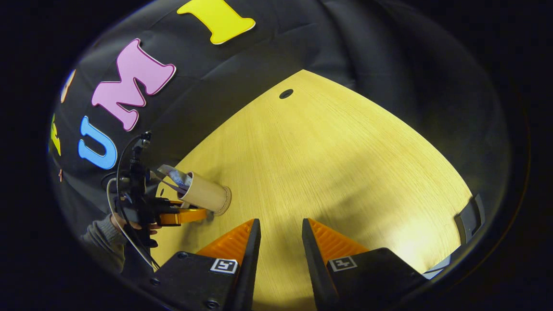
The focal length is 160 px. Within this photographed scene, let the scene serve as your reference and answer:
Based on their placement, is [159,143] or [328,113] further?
[159,143]

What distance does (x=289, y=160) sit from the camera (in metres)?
0.333

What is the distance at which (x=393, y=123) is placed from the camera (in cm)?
22.9

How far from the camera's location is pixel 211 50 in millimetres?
402

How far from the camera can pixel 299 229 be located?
0.747ft

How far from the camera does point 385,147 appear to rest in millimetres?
220

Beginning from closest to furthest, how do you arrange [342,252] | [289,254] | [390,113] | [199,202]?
[342,252] < [289,254] < [390,113] < [199,202]

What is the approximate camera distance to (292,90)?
0.524m

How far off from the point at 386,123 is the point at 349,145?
9.6 centimetres

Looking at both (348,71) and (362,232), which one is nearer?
(362,232)

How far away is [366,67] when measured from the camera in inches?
16.76

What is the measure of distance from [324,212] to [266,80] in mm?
625

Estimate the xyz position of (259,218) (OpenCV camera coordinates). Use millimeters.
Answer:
(-35, 143, 285)

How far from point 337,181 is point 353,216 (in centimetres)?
7.3

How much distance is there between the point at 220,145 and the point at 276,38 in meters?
0.544

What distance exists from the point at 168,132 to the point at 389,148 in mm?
805

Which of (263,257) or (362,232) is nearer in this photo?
(362,232)

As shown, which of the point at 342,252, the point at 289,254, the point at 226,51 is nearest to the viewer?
the point at 342,252

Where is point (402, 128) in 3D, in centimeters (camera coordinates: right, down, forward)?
(23.3, -5.6, 21.3)

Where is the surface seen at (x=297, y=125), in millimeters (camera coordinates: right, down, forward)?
(55, -88, 389)

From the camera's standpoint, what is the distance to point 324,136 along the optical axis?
0.316 m

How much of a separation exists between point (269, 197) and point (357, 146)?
0.205 meters

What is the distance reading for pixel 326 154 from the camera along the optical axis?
28.7 centimetres
